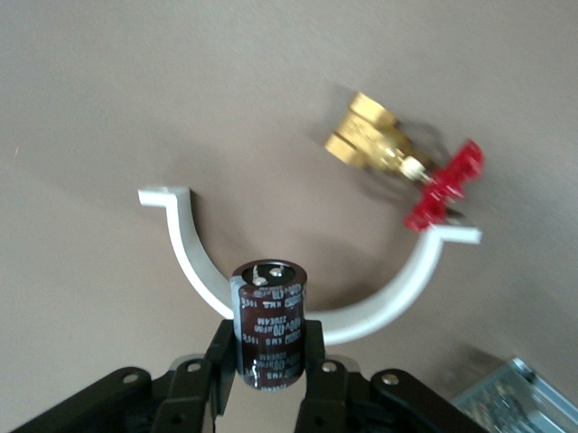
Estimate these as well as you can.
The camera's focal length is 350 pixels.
(1) If this photo were turned upside down, which would then appear lower in it: the dark brown cylindrical electrolytic capacitor at (267, 288) or the red valve handle at (444, 188)?
Solution: The red valve handle
(2) Suppose you stand behind the camera facing the same way. Which shoulder, left or right, is the red valve handle at (444, 188) farther from?
Solution: Left
(3) If I nudge the red valve handle at (444, 188) closer to the dark brown cylindrical electrolytic capacitor at (267, 288), which way does it travel in the photo, right or left?
Solution: Left
(4) Judging sizes from this photo as if everything were the same distance away, would you overestimate or underestimate the size of the white curved bracket at (348, 324) relative to the dark brown cylindrical electrolytic capacitor at (267, 288)?
Solution: Underestimate
